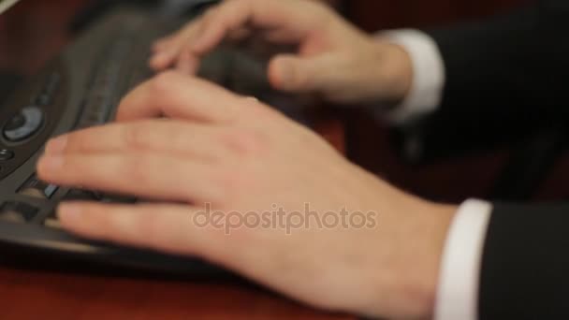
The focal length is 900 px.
Input: depth check: the white shirt cuff @ 421,76 vs the keyboard key @ 37,188, which is farther
Output: white shirt cuff
Input: distance the white shirt cuff @ 421,76 and the keyboard key @ 37,188
(in cm) Round it.
Output: 31
